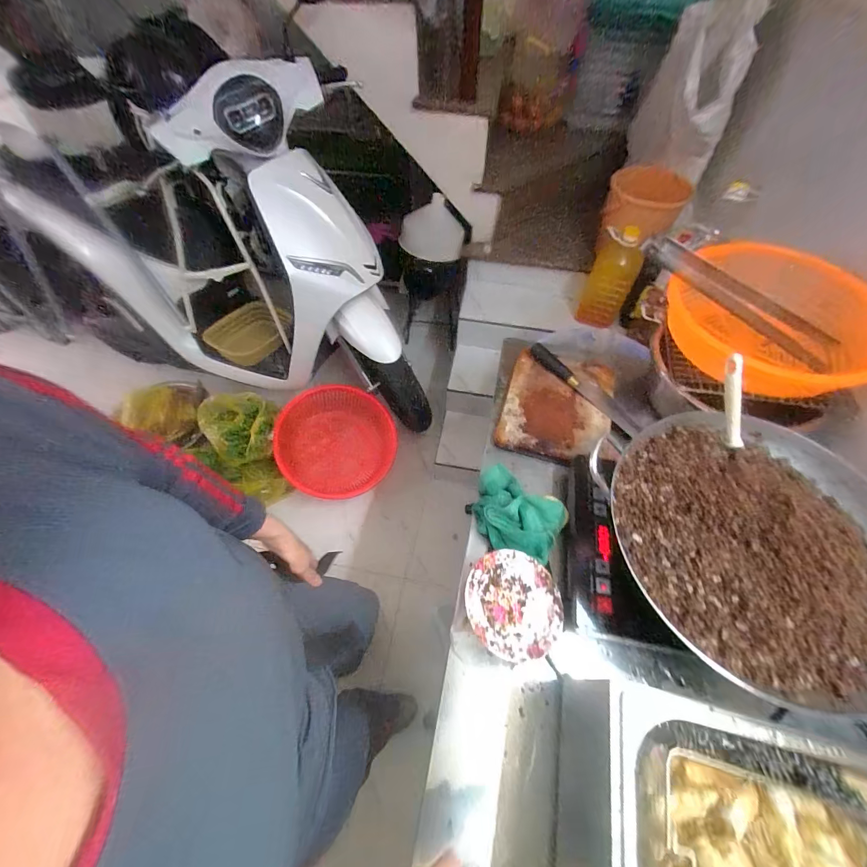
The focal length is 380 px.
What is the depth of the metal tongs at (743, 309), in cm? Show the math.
Endpoints: (643, 247), (826, 363)
Real size: about 37.9 cm
Apparent size = sqrt((826 - 643)^2 + (363 - 247)^2) = 217 px
Distance = focal length * real size / apparent size = 380 * 37.9 / 217 = 66.4 cm
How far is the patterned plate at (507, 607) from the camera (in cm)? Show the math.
Endpoints: (513, 549), (513, 665)
Real size: about 17.3 cm
Apparent size = 665 - 549 = 116 px
Distance = focal length * real size / apparent size = 380 * 17.3 / 116 = 56.7 cm
